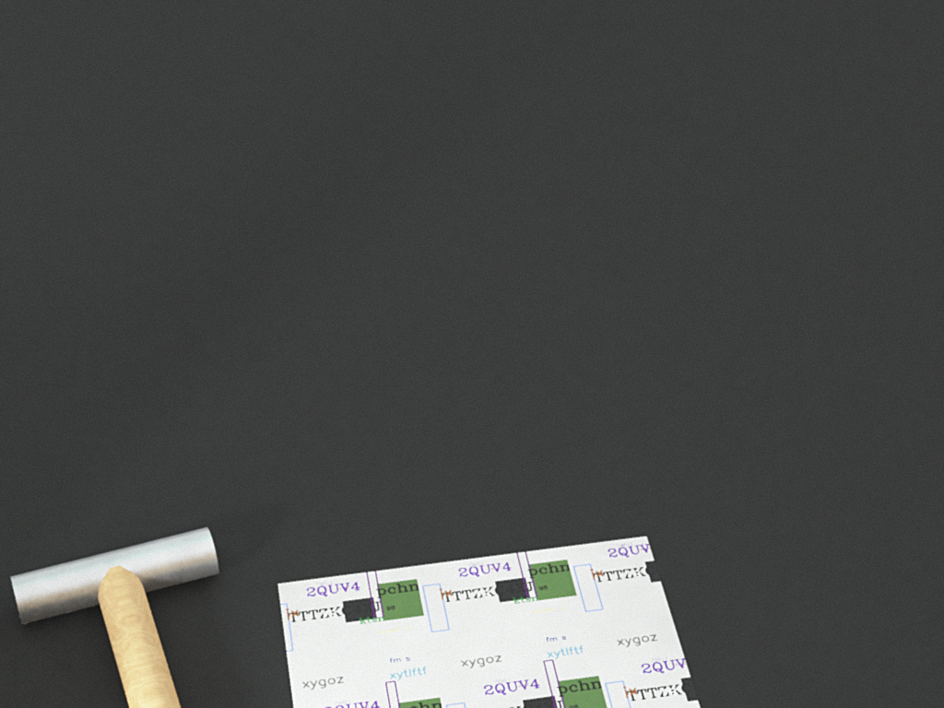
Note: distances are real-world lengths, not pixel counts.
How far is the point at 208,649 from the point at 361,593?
90mm

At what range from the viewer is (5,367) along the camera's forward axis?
131.1 centimetres

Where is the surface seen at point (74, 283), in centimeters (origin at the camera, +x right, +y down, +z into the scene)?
(-25.9, -4.6, 137.2)

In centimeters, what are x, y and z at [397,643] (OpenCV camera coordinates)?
(-4.0, 15.6, 113.9)

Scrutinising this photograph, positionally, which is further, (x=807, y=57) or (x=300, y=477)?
(x=807, y=57)

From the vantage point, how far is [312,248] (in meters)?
1.40

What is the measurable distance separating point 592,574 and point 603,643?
50mm

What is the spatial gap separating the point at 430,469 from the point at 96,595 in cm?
21.2

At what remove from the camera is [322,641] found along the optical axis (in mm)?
1141

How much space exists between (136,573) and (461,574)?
17.9 cm

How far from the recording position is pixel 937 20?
159.5 cm

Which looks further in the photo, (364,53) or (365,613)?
(364,53)

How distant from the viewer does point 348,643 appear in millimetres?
1139

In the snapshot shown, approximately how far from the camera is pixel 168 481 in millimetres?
1234

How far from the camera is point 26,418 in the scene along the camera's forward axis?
1.28m

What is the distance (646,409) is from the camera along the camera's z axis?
1.28 meters

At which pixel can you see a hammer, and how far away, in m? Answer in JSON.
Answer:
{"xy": [123, 603], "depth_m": 1.129}

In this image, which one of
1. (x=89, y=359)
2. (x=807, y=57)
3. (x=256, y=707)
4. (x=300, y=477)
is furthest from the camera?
(x=807, y=57)
